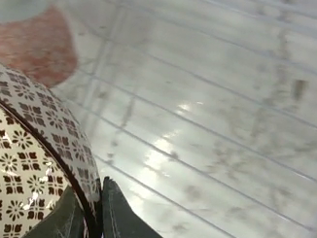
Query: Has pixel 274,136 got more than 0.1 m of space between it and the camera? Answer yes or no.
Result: Yes
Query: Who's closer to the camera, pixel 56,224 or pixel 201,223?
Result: Pixel 56,224
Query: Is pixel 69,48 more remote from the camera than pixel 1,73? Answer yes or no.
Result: Yes
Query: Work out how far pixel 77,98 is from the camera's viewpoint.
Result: Approximately 0.342 m
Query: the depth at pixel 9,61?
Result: Approximately 0.237 m
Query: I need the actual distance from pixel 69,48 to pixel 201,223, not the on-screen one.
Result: Approximately 0.166 m
